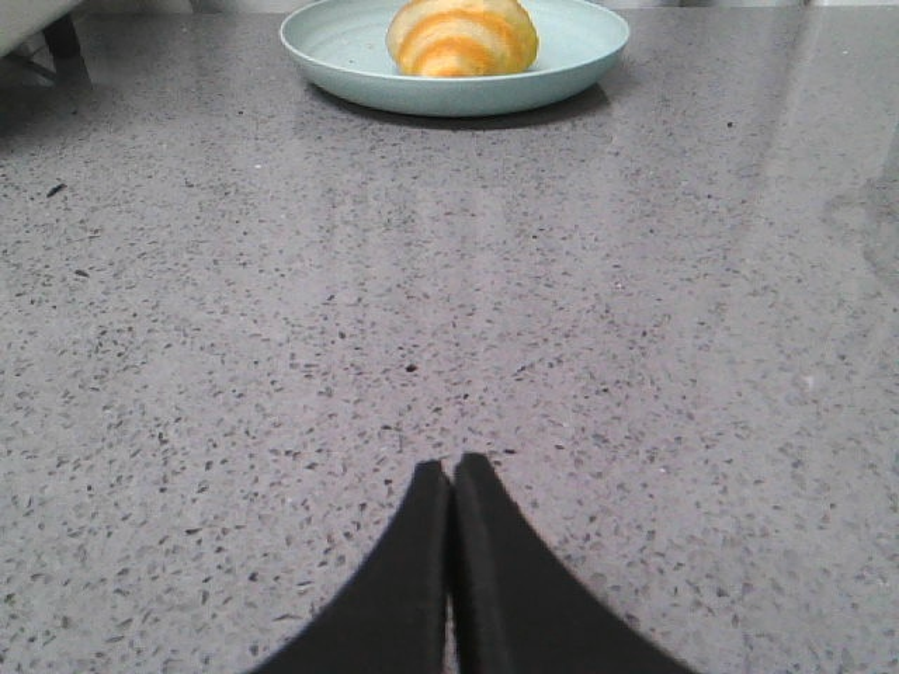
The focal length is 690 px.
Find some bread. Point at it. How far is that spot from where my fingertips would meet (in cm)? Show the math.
Where the fingertips would meet: pixel (459, 508), depth ≈ 11.7 cm
Bread: pixel (438, 38), depth ≈ 35.0 cm
Forward = object depth - fingertip depth = 35.0 - 11.7 = 23.3 cm
Right of the fingertips ≈ -0.9 cm
Down from the fingertips ≈ -17.5 cm
Total distance = sqrt(forward^2 + right^2 + down^2) = sqrt(23.3^2 + (-0.9)^2 + (-17.5)^2) = 29.2 cm
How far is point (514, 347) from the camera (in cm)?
21.2
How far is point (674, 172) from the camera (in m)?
0.309
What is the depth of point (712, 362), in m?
0.206
